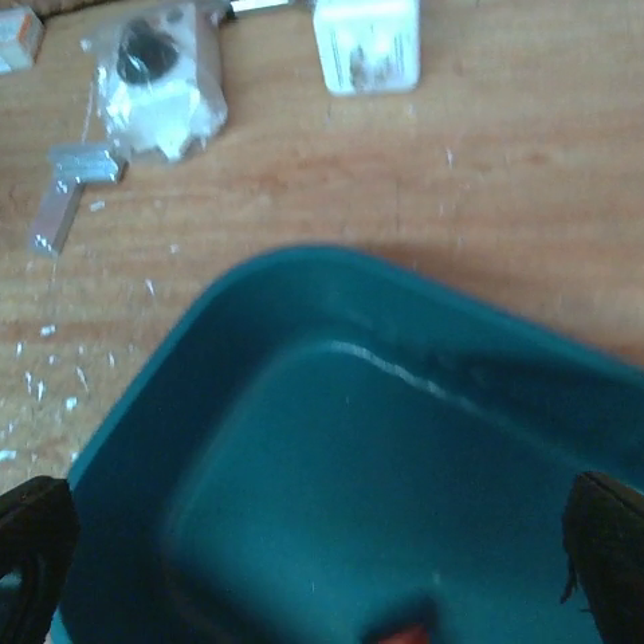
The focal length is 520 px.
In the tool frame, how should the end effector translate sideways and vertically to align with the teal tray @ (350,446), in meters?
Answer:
0.013 meters right and 0.079 meters down.
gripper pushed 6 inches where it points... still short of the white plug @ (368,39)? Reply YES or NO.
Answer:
YES.
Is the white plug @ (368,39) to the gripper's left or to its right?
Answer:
Right.
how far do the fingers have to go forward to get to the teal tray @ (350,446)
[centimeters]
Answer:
Approximately 10.8 centimeters.
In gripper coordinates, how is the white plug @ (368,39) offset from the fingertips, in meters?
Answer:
0.024 meters right, 0.082 meters up and 0.253 meters forward.
